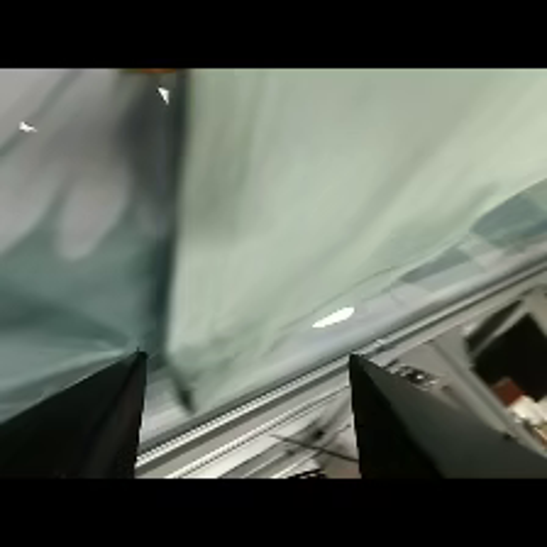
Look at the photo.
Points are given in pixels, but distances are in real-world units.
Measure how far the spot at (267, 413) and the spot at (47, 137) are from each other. About 9.1 inches.
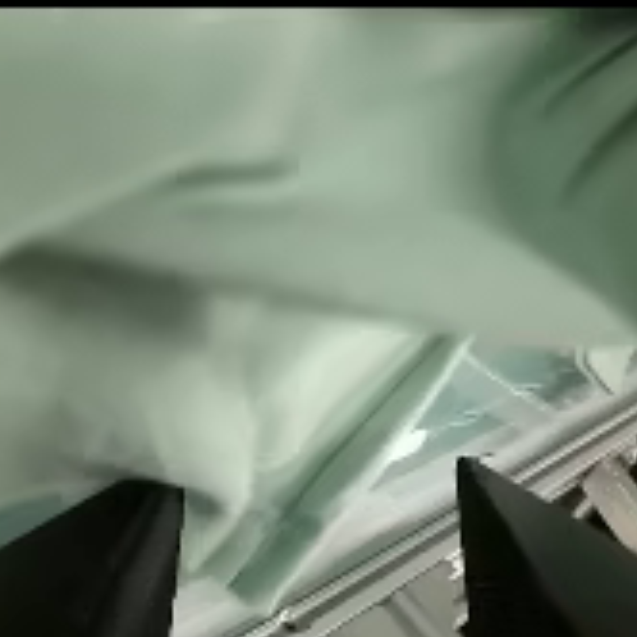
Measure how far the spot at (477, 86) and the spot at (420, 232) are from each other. About 1.3 inches.
